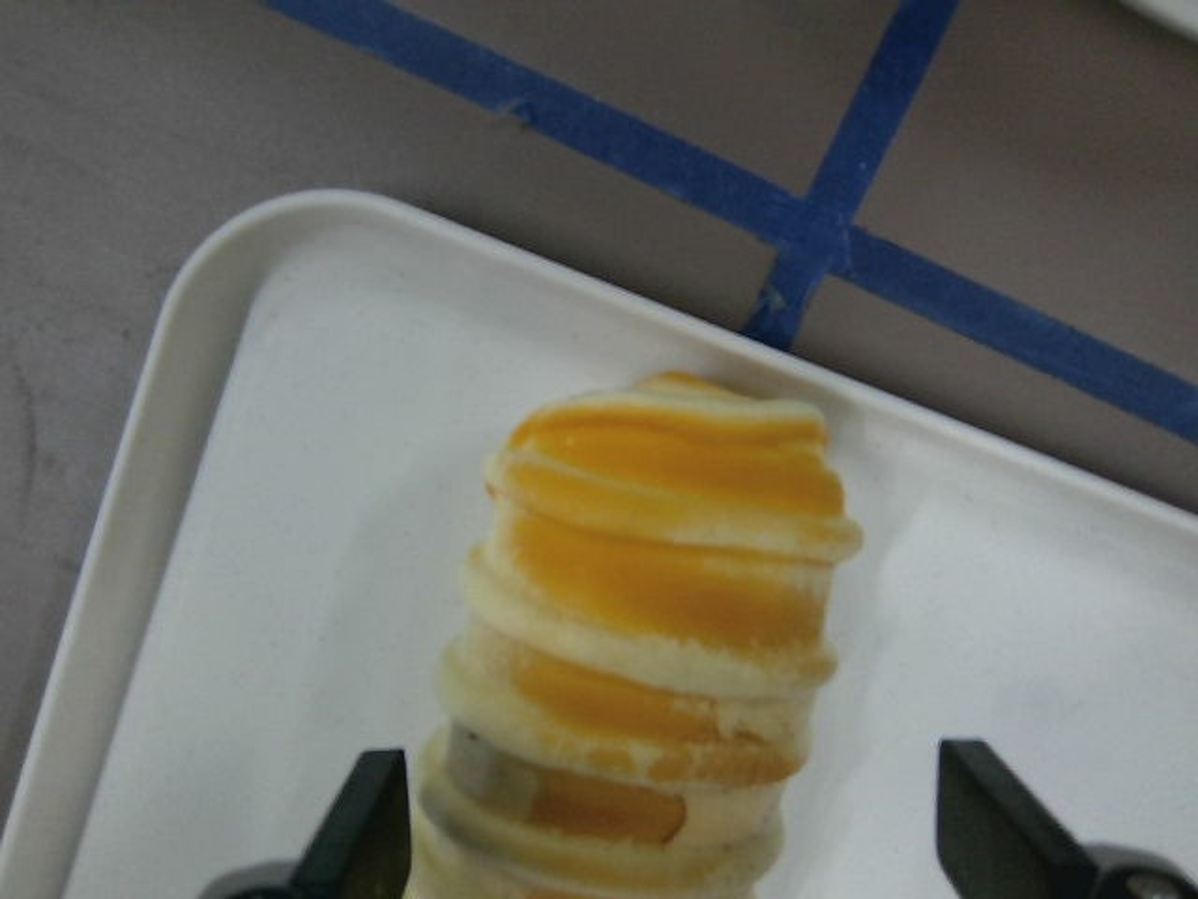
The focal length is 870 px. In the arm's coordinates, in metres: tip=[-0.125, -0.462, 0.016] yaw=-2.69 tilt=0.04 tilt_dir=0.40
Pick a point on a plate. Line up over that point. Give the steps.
Plate: pixel (350, 345)
Going straight down, the gripper lands at: (668, 769)
Offset right in the picture ≈ -0.060 m
Offset up in the picture ≈ 0.079 m
Picture right, in the arm's axes = (cos(yaw), sin(yaw)) = (cos(-2.69), sin(-2.69)) = (-0.900, -0.436)
Picture up, in the arm's axes = (-sin(yaw), cos(yaw)) = (0.436, -0.900)
Move = offset right · picture right + offset up · picture up = -0.060 · (-0.900, -0.436) + 0.079 · (0.436, -0.900) = (0.088, -0.045) m
Goal = tip + move = (-0.125, -0.462) + (0.088, -0.045) = (-0.037, -0.507) m
Length of the move = √(0.088² + (-0.045)²) = 0.099 m
Lined up before the move (within 0.02 m)? 0.099 ≥ 0.02, so no
